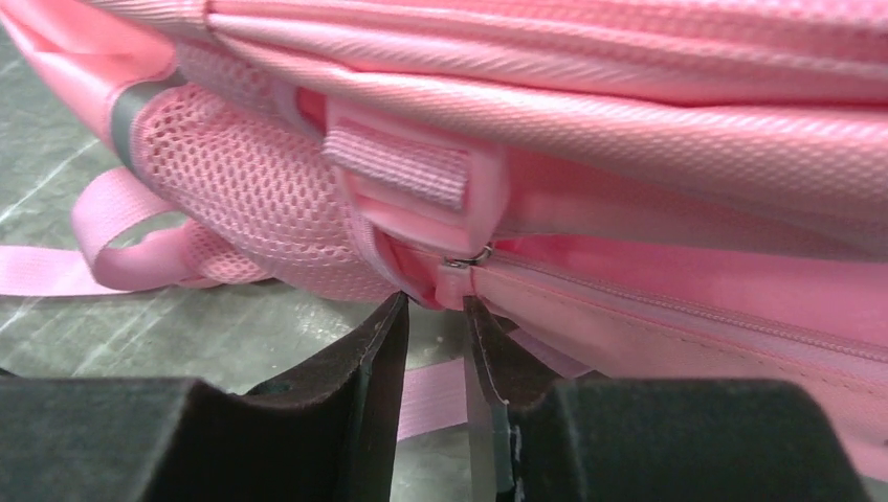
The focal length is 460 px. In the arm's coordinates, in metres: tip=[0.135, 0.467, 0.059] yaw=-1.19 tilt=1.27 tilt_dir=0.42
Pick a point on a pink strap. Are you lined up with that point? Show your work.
Pink strap: at (100, 271)
Where the gripper would land if it went straight down: (434, 305)
Error right in the picture ≈ -0.128 m
Error up in the picture ≈ 0.018 m
Picture right, in the arm's axes = (cos(yaw), sin(yaw)) = (cos(-1.19), sin(-1.19)) = (0.372, -0.928)
Picture up, in the arm's axes = (-sin(yaw), cos(yaw)) = (0.928, 0.372)
Move = error right × picture right + error up × picture up = -0.128 × (0.372, -0.928) + 0.018 × (0.928, 0.372) = (-0.031, 0.125) m
Target = tip + move = (0.135, 0.467) + (-0.031, 0.125) = (0.104, 0.592) m
Distance to move = √((-0.031)² + 0.125²) = 0.129 m
Lined up (within 0.02 m)? 0.129 ≥ 0.02, so no
